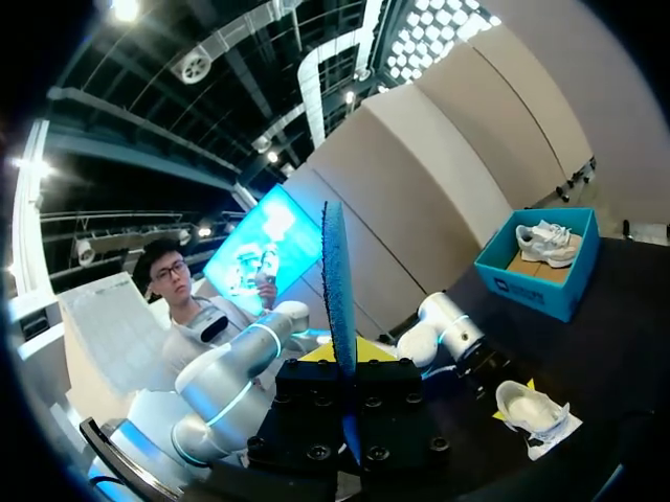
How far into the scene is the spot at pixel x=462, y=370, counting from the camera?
around 41.5cm
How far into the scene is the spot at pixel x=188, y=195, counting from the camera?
around 520.5cm
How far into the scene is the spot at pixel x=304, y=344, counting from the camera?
around 62.1cm
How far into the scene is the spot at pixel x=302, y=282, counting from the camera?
around 212.9cm
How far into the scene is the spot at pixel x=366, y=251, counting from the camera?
around 195.1cm
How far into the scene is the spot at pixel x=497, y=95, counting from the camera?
around 129.4cm
